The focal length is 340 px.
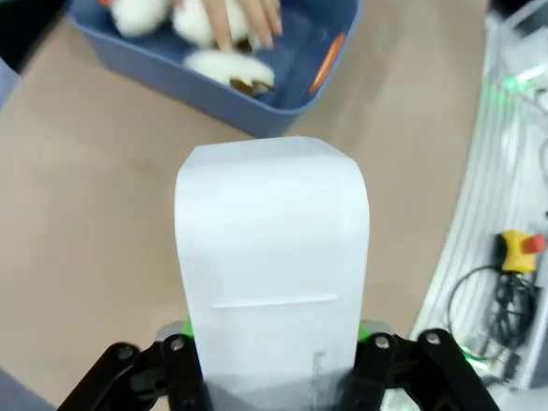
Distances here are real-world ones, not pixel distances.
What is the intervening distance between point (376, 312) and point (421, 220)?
0.130 metres

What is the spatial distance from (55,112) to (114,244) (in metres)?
0.178

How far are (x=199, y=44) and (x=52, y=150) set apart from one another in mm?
216

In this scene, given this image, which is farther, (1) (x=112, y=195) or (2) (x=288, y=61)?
(2) (x=288, y=61)

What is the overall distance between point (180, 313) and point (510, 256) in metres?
0.600

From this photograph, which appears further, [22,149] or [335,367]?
[22,149]

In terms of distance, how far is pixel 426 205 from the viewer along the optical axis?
413mm

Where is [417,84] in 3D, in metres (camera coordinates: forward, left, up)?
(0.438, -0.205, 0.173)

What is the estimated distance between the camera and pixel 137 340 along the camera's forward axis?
0.326m

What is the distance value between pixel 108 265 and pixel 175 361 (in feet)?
0.920

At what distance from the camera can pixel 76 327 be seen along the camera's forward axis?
0.314 m

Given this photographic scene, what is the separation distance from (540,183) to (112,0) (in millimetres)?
934

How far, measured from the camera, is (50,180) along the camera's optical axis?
32.9cm

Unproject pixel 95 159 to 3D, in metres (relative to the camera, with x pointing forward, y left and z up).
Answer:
(0.342, 0.200, 0.052)

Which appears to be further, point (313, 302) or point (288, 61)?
point (288, 61)

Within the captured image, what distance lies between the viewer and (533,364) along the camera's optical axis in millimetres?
533

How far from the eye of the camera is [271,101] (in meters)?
0.384

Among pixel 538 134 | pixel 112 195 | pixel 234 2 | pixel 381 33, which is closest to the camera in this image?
pixel 234 2

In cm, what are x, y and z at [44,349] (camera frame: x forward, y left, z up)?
(30.1, 26.2, -16.4)

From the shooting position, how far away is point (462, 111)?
44.9cm

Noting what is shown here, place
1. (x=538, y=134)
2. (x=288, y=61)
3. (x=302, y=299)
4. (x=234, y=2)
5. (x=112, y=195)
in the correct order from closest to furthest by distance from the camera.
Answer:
(x=302, y=299)
(x=234, y=2)
(x=112, y=195)
(x=288, y=61)
(x=538, y=134)

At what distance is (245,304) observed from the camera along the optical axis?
84mm

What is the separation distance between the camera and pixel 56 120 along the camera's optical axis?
0.338 m
